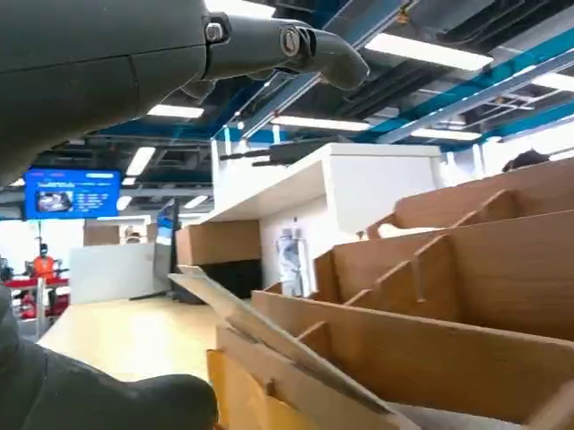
How far does the point at x=251, y=374 lie from the point of view of this shot? Roughly is fine. Spell it out. Answer: One hundred seventy-one millimetres
How far does the point at x=435, y=395 lie from the point of view of this shot? Roughly is fine. Spell it out. Answer: One hundred twelve millimetres
How far does the point at x=435, y=403 lie from the point of view of this shot? Roughly is fine. Spell it out. Answer: One hundred twelve millimetres
